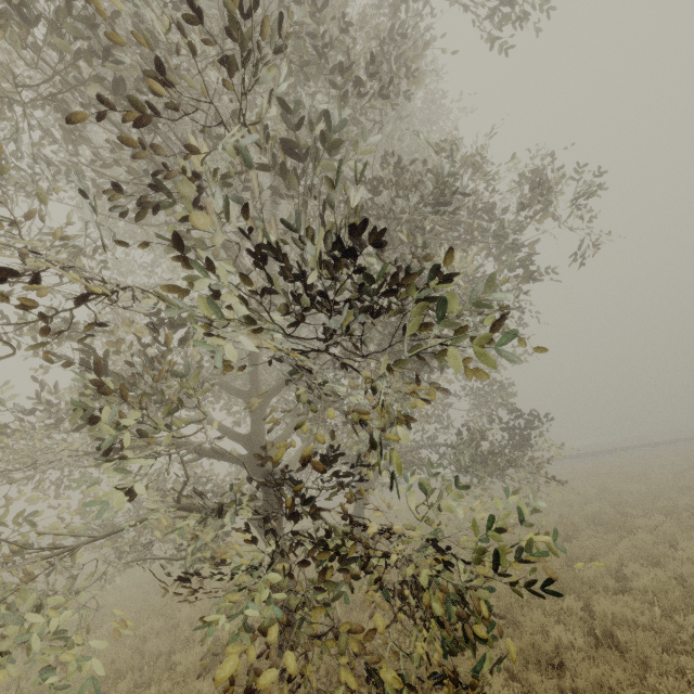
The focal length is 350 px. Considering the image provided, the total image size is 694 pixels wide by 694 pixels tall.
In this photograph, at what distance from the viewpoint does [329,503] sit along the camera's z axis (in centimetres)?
2339

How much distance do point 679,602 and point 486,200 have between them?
25.2ft

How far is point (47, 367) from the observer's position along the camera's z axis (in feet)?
17.8

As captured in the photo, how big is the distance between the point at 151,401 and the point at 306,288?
2.27m

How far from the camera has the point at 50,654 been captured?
10.0ft

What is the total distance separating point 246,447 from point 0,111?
6206 millimetres

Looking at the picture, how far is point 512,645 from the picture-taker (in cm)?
240

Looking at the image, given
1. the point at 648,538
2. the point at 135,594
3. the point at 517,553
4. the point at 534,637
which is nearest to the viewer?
the point at 517,553

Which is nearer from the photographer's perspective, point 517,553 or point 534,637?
point 517,553

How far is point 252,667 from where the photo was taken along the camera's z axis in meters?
3.21

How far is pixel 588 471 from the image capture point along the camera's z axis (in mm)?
22250

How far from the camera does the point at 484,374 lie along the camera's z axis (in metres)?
2.09

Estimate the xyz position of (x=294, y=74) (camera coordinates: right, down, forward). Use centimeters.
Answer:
(-71, -366, 466)

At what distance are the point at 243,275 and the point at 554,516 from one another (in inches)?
562

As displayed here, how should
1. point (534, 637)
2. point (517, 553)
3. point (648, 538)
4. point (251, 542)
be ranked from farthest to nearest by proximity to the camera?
point (648, 538)
point (534, 637)
point (251, 542)
point (517, 553)

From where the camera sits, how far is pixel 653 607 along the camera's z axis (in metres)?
6.57

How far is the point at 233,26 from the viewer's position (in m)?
2.15

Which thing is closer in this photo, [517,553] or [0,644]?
[517,553]

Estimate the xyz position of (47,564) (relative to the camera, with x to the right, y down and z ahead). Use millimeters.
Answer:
(-4452, 3228, 5152)

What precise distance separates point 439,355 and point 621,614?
23.4 feet

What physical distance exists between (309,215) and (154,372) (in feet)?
18.3

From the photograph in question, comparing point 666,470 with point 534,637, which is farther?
point 666,470

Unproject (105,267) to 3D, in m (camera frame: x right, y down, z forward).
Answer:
(-3.37, -1.11, 4.85)
